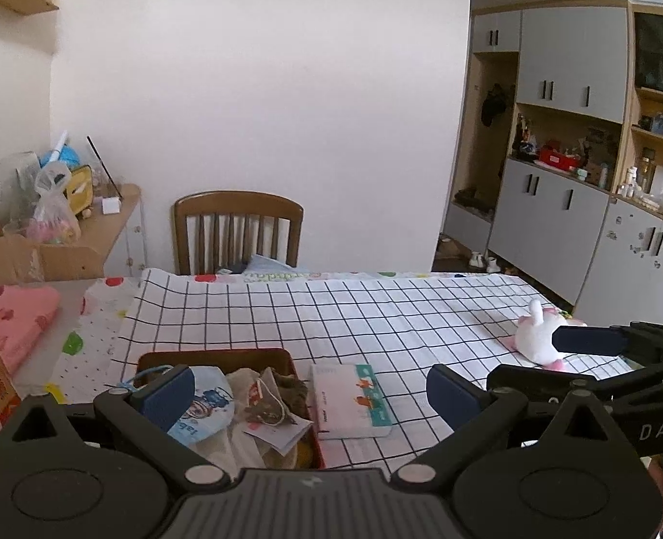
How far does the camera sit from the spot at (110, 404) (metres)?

0.079 metres

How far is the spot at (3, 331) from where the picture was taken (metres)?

0.388 metres

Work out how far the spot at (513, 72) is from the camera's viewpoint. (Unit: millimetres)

2556 millimetres

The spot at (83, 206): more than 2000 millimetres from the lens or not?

No

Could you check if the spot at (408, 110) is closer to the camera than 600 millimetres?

No

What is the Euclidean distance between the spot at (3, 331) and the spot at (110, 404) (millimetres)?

555 millimetres

